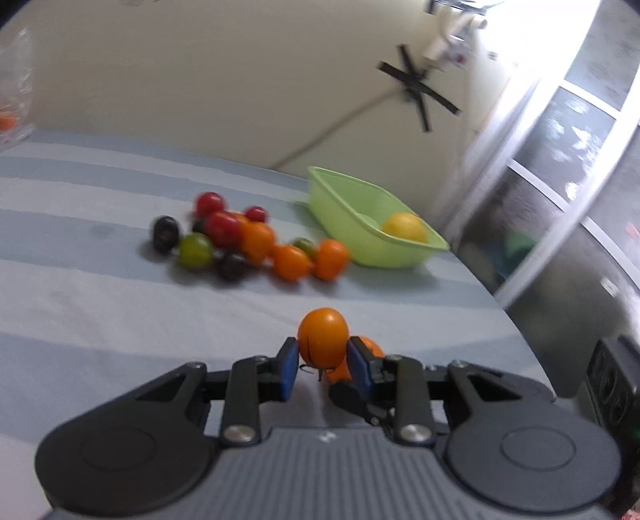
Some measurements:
Say which is nearer to the lens: the small orange tomato @ (332, 261) or the striped cloth.
Answer: the striped cloth
Ignore everything else; how wide is the small orange tomato @ (332, 261)?
Answer: 30mm
